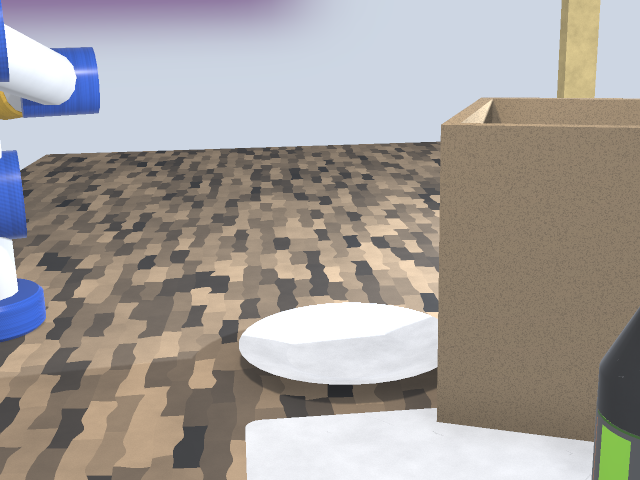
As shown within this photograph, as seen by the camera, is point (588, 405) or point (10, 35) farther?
point (10, 35)

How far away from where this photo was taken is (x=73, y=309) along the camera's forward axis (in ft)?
2.894

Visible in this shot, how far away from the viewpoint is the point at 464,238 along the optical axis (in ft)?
1.888

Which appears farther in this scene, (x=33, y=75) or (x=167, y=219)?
(x=167, y=219)

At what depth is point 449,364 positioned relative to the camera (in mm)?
602

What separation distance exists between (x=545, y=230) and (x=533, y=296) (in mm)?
47

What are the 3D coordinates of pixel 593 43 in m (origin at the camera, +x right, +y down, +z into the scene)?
(1.089, -0.782, 3.311)

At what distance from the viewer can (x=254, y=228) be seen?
47.64 inches

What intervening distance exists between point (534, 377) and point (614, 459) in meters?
0.212

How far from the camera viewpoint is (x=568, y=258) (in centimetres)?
55.6

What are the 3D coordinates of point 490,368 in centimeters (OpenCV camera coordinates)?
(12.2, 9.2, 59.3)

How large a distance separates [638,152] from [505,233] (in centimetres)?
9.9

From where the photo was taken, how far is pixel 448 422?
61.4 centimetres

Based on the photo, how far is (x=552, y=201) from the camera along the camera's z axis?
0.550 m

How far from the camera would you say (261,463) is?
0.565 metres

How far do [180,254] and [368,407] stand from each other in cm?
50.3

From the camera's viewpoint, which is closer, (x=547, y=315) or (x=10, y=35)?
(x=547, y=315)
